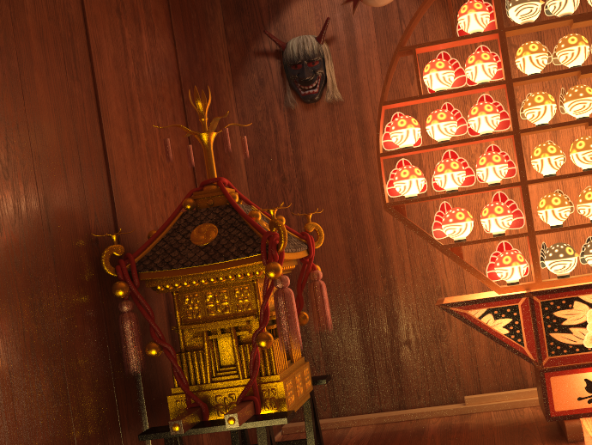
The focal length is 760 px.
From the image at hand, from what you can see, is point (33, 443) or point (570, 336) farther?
point (570, 336)

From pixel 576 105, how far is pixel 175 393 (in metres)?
2.02

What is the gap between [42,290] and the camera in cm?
206

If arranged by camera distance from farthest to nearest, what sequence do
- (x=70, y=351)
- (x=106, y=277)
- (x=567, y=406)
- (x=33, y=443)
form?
(x=567, y=406), (x=106, y=277), (x=70, y=351), (x=33, y=443)

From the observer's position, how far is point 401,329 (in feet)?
12.9

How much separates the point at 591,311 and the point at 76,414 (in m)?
2.02

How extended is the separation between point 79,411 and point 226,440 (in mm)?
1172

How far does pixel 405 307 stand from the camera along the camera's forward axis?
12.9 ft

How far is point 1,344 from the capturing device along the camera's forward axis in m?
1.84

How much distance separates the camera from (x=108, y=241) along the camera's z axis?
2.47 m

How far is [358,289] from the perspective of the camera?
3.99m

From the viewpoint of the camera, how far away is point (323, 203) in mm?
4035

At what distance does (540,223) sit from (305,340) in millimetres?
1369

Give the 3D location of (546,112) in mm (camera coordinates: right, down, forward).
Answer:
(1064, -470, 3179)

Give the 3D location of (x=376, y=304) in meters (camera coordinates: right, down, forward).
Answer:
(0.42, 0.43, 3.96)

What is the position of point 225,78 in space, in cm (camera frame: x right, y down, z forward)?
(-36, -75, 403)

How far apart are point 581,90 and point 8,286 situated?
2382 mm

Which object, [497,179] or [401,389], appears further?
[401,389]

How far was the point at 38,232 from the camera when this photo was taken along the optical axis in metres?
2.09

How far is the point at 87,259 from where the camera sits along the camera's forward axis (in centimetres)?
232

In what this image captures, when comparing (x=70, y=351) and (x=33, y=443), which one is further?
(x=70, y=351)

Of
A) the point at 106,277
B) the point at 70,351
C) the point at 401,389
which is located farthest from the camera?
the point at 401,389

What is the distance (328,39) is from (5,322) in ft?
8.61
